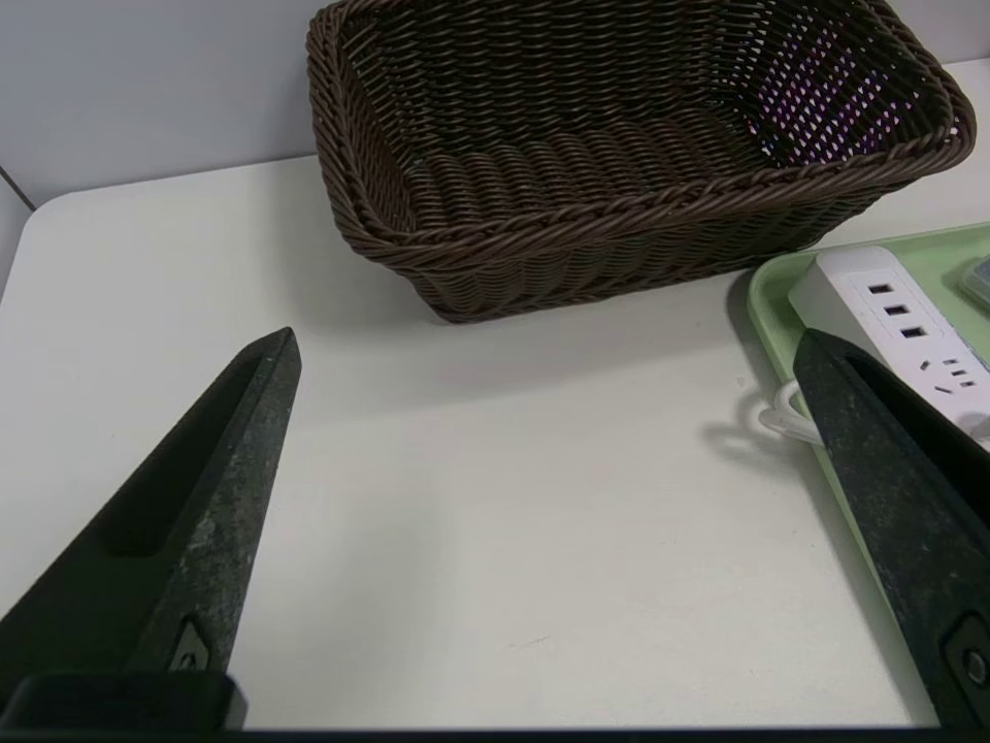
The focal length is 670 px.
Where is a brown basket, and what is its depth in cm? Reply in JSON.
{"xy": [588, 151], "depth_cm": 43.1}
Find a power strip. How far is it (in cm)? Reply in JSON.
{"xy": [858, 297], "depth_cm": 32.3}
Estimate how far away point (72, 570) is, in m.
0.070
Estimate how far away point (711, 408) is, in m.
0.335
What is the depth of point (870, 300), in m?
0.321
